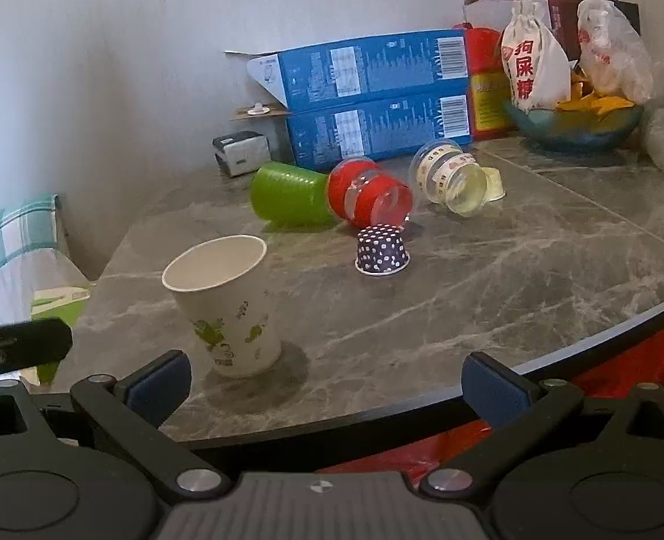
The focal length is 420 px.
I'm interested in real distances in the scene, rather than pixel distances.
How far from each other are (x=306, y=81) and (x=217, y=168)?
1.065ft

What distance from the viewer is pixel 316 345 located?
0.951 feet

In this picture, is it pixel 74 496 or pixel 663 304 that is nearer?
pixel 74 496

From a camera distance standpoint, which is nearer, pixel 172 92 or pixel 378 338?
pixel 378 338

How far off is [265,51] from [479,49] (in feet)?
1.38

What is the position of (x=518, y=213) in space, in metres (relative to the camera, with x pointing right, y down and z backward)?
(0.191, -0.056, -0.407)

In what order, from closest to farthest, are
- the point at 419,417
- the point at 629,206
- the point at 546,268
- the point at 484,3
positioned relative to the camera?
1. the point at 419,417
2. the point at 546,268
3. the point at 629,206
4. the point at 484,3

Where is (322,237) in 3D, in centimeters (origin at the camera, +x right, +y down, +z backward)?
(-1.0, -3.4, -44.5)

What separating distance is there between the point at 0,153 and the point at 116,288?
0.68 m

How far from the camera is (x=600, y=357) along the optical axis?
23.9 centimetres

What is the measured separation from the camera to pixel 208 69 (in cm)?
77.5

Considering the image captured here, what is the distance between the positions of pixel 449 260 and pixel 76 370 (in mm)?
330

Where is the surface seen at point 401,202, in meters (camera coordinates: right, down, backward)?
(0.067, -0.065, -0.407)

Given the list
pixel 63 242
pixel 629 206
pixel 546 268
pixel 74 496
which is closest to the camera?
pixel 74 496

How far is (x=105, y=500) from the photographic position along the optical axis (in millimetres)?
44

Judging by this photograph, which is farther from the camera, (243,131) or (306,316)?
(243,131)

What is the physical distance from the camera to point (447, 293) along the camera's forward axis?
0.31 metres

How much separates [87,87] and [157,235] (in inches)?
18.58

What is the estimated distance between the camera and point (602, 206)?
15.16 inches

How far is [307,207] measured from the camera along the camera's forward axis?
45.3 cm

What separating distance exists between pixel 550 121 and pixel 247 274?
1.599 feet

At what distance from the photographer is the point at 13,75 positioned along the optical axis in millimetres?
677

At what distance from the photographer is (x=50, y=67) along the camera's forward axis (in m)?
0.69
